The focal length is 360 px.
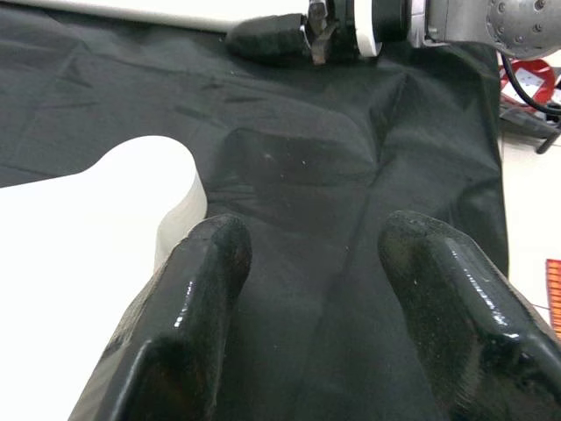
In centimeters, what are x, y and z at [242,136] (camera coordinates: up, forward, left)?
(4.1, 20.0, 2.4)

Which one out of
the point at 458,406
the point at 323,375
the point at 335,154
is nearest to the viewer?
the point at 458,406

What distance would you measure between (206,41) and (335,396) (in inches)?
9.09

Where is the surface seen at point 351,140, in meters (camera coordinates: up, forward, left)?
(0.037, 0.192, -0.036)

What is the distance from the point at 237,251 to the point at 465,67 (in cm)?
21.7

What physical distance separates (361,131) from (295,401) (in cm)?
13.9

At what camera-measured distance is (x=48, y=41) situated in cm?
24.3

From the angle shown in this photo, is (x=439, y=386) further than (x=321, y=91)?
No

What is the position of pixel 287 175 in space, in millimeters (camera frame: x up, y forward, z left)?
(18, 183, -1)

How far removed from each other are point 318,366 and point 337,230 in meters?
0.060

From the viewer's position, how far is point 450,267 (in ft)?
0.212

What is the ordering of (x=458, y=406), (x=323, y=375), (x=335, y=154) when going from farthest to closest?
1. (x=335, y=154)
2. (x=323, y=375)
3. (x=458, y=406)

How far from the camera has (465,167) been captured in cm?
18.8

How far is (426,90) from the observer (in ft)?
0.741

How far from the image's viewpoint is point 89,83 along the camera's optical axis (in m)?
0.220

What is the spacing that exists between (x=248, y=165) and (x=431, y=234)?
129 mm

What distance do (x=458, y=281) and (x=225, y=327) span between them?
46mm

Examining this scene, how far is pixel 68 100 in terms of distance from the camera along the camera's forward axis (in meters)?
0.211

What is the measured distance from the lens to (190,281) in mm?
63

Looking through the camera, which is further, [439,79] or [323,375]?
[439,79]

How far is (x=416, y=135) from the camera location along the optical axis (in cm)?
20.2

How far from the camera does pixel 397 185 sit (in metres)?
0.179

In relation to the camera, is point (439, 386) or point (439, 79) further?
point (439, 79)
